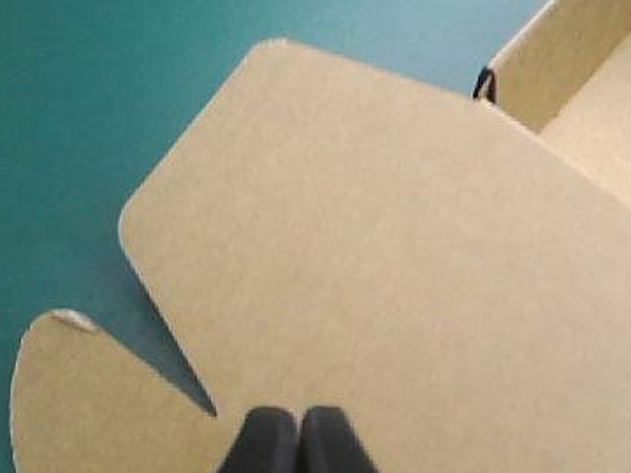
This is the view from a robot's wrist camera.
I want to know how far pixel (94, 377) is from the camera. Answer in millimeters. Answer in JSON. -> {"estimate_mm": 412}
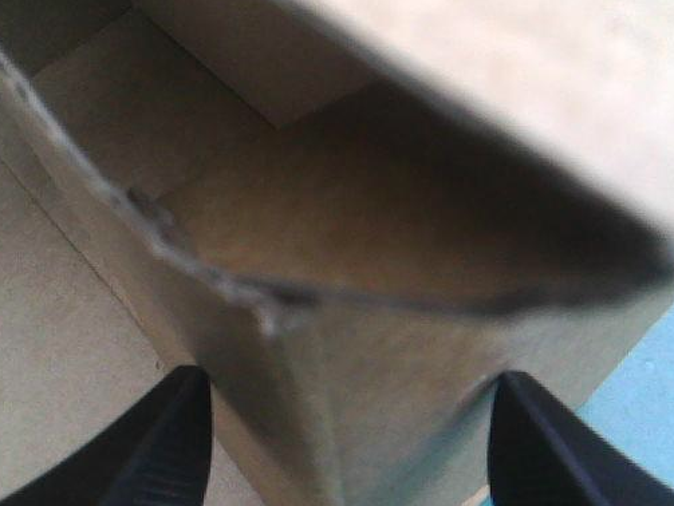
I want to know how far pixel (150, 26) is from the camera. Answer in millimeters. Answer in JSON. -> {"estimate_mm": 313}
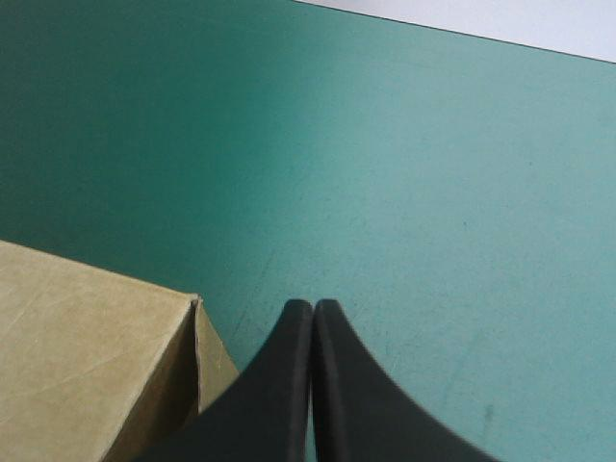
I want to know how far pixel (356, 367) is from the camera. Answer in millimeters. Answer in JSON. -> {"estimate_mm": 86}
